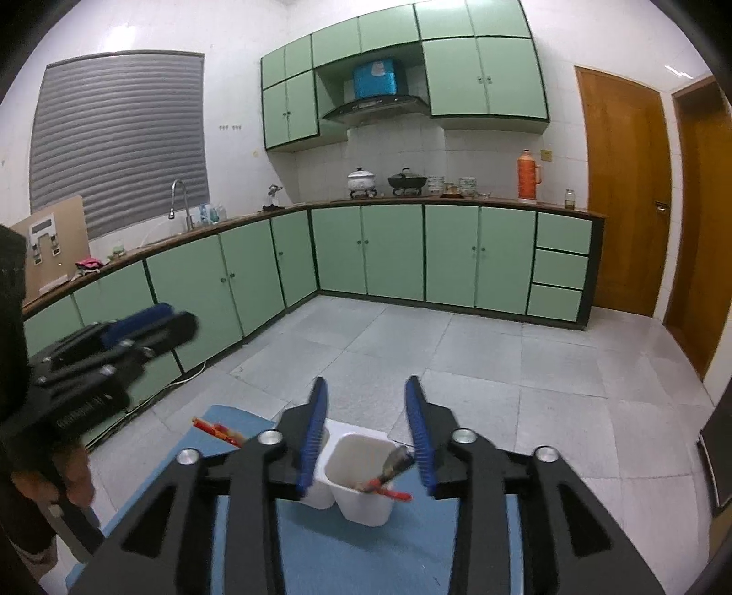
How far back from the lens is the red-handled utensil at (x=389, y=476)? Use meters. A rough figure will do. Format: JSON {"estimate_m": 0.2}
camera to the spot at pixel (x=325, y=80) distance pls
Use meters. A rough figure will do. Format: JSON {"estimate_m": 1.8}
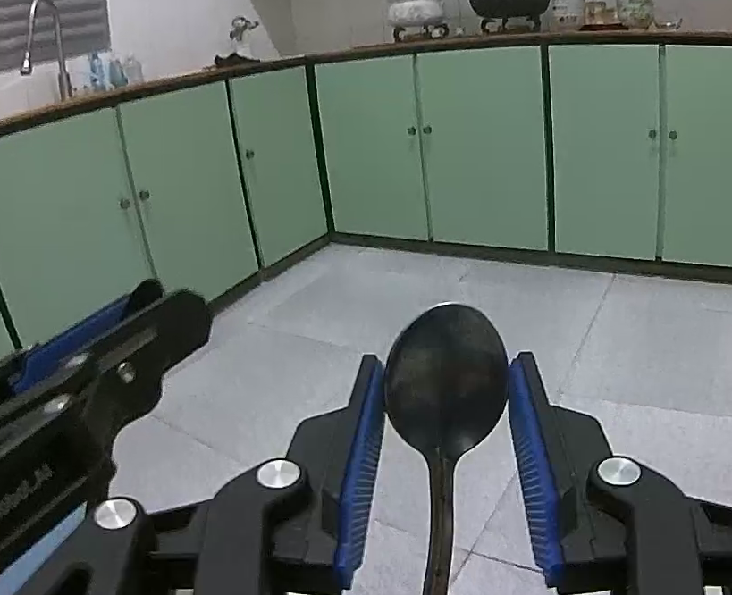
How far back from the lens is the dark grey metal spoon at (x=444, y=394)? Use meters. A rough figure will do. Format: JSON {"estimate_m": 0.1}
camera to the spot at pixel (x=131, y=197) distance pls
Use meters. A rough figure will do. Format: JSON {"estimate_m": 1.5}
